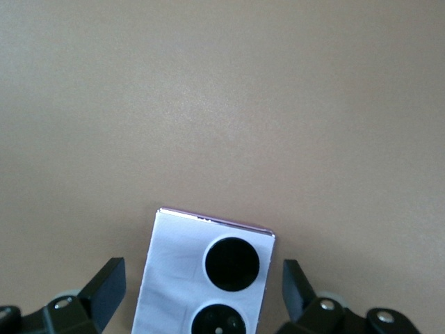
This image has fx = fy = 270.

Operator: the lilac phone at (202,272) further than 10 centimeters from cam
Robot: Yep.
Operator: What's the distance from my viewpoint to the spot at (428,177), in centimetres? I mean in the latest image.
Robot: 17.6 centimeters.
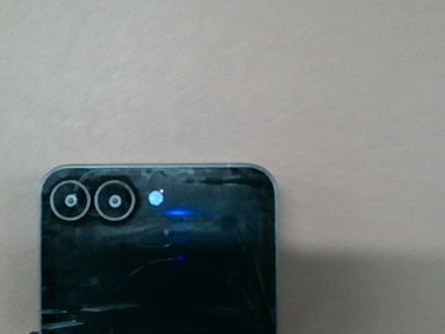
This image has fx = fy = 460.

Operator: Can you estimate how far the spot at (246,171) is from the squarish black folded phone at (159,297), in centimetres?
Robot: 4.8 centimeters.
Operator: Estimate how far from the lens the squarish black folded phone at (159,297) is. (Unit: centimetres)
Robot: 13.9 centimeters.
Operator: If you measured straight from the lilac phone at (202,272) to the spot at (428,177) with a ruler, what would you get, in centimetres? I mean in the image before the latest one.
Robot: 15.9 centimeters.
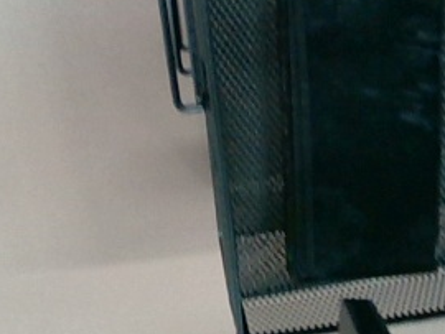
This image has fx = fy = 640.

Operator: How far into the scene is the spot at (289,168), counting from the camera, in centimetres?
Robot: 28.8 centimeters.
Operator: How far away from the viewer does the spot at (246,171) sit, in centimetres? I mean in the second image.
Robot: 14.5 centimeters.
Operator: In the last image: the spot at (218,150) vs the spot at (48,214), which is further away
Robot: The spot at (48,214).
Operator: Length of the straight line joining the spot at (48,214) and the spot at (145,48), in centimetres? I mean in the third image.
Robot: 13.2 centimeters.
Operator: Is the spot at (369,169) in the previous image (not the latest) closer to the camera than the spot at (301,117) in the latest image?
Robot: Yep.
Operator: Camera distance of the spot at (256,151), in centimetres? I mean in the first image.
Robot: 18.0 centimeters.
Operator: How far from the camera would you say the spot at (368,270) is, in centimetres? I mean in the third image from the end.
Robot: 17.3 centimeters.
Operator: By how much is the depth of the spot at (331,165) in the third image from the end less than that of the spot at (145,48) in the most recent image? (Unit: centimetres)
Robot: 22.0 centimeters.
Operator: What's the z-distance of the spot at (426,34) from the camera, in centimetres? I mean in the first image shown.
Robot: 18.1 centimeters.
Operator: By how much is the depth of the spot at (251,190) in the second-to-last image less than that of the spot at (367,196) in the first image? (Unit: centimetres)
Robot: 3.2 centimeters.
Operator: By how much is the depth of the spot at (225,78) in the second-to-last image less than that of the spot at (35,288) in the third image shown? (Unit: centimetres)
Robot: 29.1 centimeters.
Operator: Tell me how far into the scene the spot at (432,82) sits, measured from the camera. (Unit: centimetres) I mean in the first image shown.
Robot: 17.9 centimeters.
